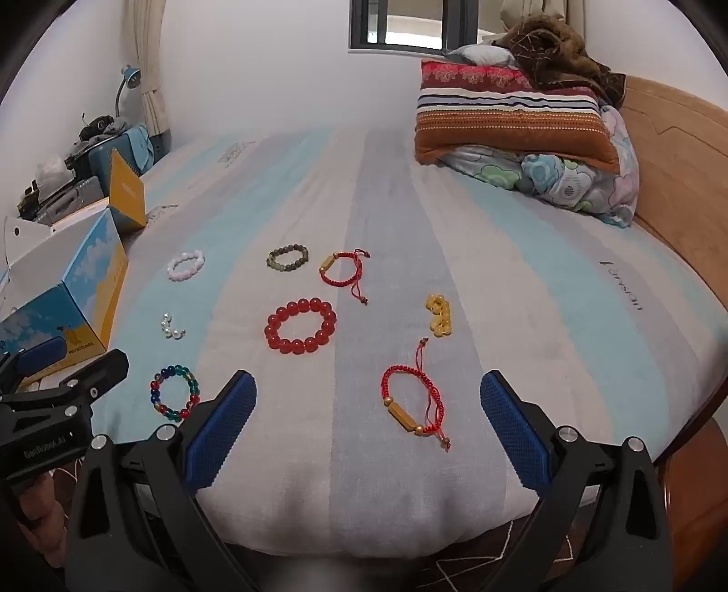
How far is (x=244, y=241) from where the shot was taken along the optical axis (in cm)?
45.7

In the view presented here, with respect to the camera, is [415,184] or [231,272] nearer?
[231,272]

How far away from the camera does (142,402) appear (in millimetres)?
218

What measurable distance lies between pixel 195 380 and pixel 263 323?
10.8 centimetres

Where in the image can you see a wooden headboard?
[674, 182]

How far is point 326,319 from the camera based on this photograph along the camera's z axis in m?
0.321

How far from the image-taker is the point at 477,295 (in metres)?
0.364

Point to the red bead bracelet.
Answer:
(300, 326)

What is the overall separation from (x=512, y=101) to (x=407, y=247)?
2.051ft

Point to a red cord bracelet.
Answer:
(412, 403)

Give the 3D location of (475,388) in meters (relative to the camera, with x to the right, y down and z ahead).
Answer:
(0.106, 0.094, 0.261)

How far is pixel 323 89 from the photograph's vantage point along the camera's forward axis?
3.145 ft

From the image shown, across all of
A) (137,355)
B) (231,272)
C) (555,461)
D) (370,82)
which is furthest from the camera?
(370,82)

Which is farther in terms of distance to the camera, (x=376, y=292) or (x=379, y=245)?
(x=379, y=245)

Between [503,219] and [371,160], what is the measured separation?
1.540 ft

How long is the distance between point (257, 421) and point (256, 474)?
0.053 m

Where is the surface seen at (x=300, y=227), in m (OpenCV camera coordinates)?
(-0.130, -0.127, 0.493)

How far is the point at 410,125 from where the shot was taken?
3.529ft

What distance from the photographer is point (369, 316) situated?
0.333m

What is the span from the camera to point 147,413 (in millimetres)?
209
